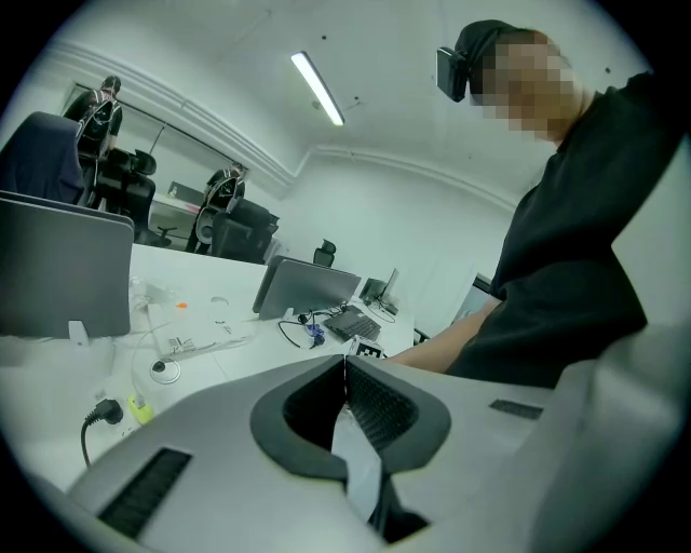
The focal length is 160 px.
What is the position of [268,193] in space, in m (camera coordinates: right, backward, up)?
(-1.724, -3.253, 1.869)

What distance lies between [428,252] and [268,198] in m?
3.457

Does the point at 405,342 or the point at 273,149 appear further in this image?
the point at 273,149

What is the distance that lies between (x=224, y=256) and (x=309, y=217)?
244.9 centimetres

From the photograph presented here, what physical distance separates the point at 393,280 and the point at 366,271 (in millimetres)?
822

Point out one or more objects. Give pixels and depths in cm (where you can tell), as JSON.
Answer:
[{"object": "grey laptop", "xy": [307, 286], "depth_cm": 69.0}, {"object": "ceiling light", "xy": [319, 89]}, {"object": "small white strip", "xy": [357, 463]}]

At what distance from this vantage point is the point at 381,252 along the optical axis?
2.597 meters

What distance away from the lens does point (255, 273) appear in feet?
3.144

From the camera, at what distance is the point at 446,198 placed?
7.338 feet

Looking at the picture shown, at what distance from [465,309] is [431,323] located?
2.411 ft

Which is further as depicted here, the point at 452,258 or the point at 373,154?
the point at 373,154

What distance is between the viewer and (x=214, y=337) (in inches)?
14.06

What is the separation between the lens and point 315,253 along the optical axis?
2.172 meters

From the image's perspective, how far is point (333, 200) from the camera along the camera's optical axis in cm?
301.8

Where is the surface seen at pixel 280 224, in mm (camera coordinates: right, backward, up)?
(-1491, -3524, 1214)

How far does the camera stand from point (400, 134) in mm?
2205

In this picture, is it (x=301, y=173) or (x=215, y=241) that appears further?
(x=301, y=173)

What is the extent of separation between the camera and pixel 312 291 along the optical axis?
29.40 inches
